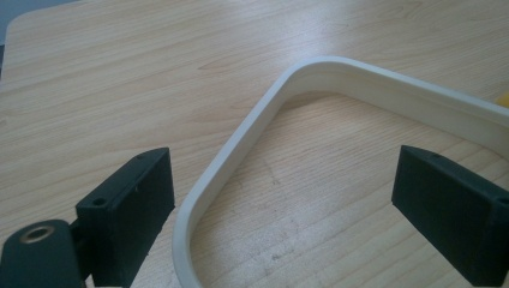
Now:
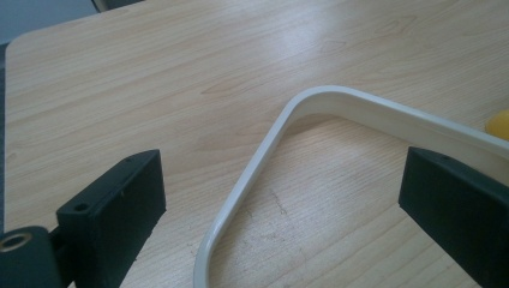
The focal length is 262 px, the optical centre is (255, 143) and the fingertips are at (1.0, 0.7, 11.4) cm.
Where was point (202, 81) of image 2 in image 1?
[200, 57]
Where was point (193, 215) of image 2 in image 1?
[181, 184]
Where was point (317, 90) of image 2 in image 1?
[313, 60]
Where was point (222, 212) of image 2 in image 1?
[203, 180]
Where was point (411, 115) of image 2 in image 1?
[412, 85]
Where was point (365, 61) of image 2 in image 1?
[368, 43]
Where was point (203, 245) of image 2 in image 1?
[182, 212]
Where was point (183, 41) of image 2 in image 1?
[183, 21]
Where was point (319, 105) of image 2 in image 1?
[318, 80]
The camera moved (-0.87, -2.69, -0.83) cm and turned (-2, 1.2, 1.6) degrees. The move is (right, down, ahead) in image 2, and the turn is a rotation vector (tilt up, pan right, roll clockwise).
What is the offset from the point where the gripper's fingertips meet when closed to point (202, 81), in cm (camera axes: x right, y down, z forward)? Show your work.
Match in image 1: (200, 57)
Lens distortion: small
Corrected for the turn = (200, 57) rotated by (2, -1.2, -1.6) degrees = (191, 48)
Parallax in y = 48 − 81 = -33 px
Pixels from centre = 48 − 143 = -95 px
Depth = (focal length × move down − pixels from centre × move ahead) / parallax = (262 × (-2.69) − (-95) × (-0.83)) / (-33) = (-704.78 − 78.85) / (-33) = -783.63 / (-33) = 23.7 cm
Right of the camera = (x − centre x) × depth / focal length = (202 − 255) × 23.7 / 262 = -4.8 cm
Down from the camera = (y − centre y) × depth / focal length = (81 − 143) × 23.7 / 262 = -5.6 cm
Offset = (right, down, depth) − fingertips = (-4.8, -5.6, 23.7) − (1.0, 0.7, 11.4) = (-5.8, -6.3, 12.3) cm
If I closed now, would that point be between the fingertips? no
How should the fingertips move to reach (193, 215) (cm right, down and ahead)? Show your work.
Match in image 1: (181, 184)
Lens distortion: small
Corrected for the turn = (181, 184) rotated by (2, -1.2, -1.6) degrees = (176, 177)
Parallax in y = 177 − 215 = -38 px
Pixels from centre = 177 − 143 = 34 px
Depth = (focal length × move down − pixels from centre × move ahead) / parallax = (262 × (-2.69) − 34 × (-0.83)) / (-38) = (-704.78 − (-28.22)) / (-38) = -676.56 / (-38) = 17.8 cm
Right of the camera = (x − centre x) × depth / focal length = (193 − 255) × 17.8 / 262 = -4.2 cm
Down from the camera = (y − centre y) × depth / focal length = (215 − 143) × 17.8 / 262 = 4.9 cm
Offset = (right, down, depth) − fingertips = (-4.2, 4.9, 17.8) − (1.0, 0.7, 11.4) = (-5.2, 4.2, 6.4) cm
If I closed now, would that point be between the fingertips? no
